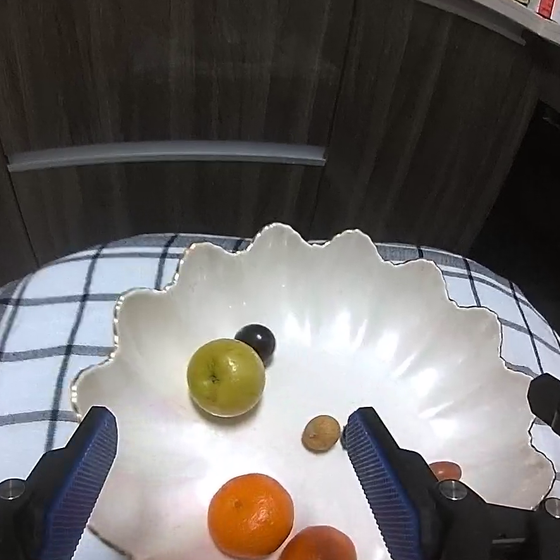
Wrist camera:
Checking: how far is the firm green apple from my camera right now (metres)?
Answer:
0.219 m.
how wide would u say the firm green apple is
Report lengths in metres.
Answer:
0.047 m.
